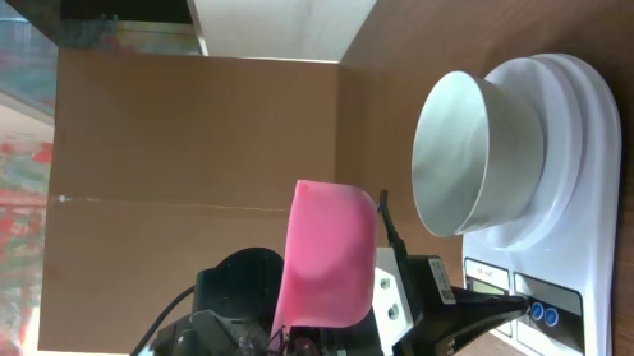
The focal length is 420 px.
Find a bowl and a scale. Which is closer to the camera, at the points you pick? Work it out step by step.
Bowl: pixel (465, 155), depth: about 35.1 cm
Scale: pixel (540, 258), depth: about 28.8 cm
Depths: 28.8 < 35.1
Answer: scale
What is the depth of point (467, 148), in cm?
35.0
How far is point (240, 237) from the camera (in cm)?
111.9
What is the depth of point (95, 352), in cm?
109.7
